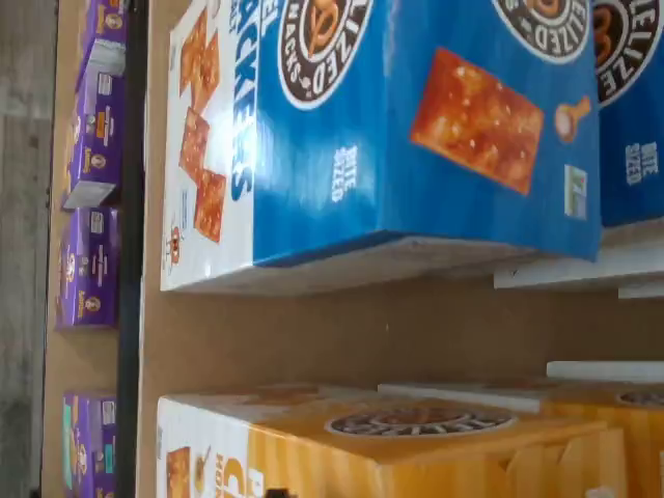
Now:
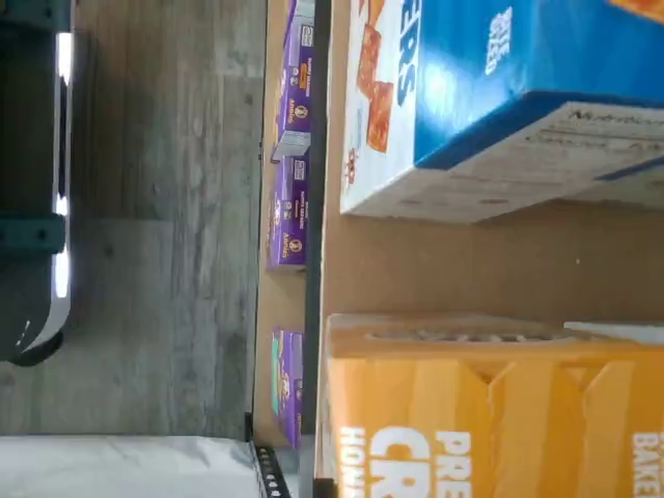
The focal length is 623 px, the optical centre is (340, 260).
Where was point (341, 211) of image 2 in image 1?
[163, 288]
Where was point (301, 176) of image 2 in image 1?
[99, 230]
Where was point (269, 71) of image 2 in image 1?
[58, 113]
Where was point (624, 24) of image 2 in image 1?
[453, 174]
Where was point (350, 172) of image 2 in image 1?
[173, 251]
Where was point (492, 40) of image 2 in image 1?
[337, 171]
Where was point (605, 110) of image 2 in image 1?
[437, 241]
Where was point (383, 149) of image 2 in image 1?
[215, 238]
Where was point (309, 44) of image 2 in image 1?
[108, 92]
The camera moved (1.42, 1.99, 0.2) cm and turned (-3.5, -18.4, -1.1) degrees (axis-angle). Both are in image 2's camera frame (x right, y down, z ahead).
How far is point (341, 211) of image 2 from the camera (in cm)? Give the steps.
Same point in image 1: (163, 288)
Lens distortion: small
With the camera's turn undone = (163, 288) rotated by (3.5, 18.4, 1.1) degrees = (368, 248)
Disparity in y = 248 - 211 = 37 px
Pixels from centre = 248 - 260 = -12 px
Depth = (focal length * move down - pixels from centre * move ahead) / disparity = (623 * 1.99 - (-12) * 0.2) / 37 = (1239.77 - (-2.4)) / 37 = 1242.17 / 37 = 33.6 cm
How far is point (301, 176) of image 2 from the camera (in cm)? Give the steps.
Same point in image 1: (99, 230)
Lens distortion: small
With the camera's turn undone = (99, 230) rotated by (3.5, 18.4, 1.1) degrees = (310, 192)
Disparity in y = 192 - 176 = 16 px
Pixels from centre = 192 - 260 = -68 px
Depth = (focal length * move down - pixels from centre * move ahead) / disparity = (623 * 1.99 - (-68) * 0.2) / 16 = (1239.77 - (-13.6)) / 16 = 1253.37 / 16 = 78.3 cm
